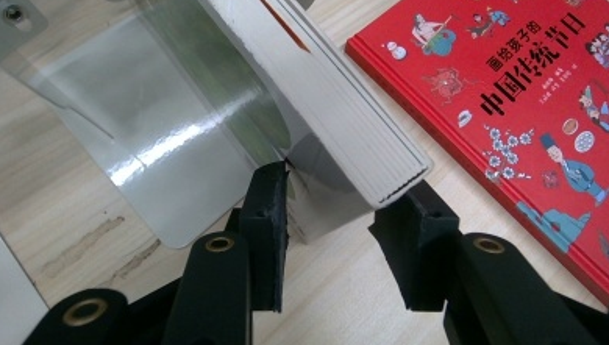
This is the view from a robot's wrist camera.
1. Quick one: depth of the rack at pixel (166,127) in mm? No need to be exact. Return JSON.
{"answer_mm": 195}
2. What depth does the camera see the spot at (595,111) at in mm? No need to be exact. Return JSON.
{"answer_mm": 215}
3. closer to camera: the white book at pixel (339,127) or the spot at (136,217)? Return JSON.
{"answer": "white book at pixel (339,127)"}
4. distance from camera to the spot at (16,97) in mm? No need to be exact. Return JSON.
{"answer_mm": 192}
5. The spot at (338,80) and the spot at (452,111): which is further from the camera? Return JSON.
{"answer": "spot at (452,111)"}
6. Between the spot at (363,245) and the spot at (81,334), which is nearer the lens? Return JSON.
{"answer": "spot at (81,334)"}
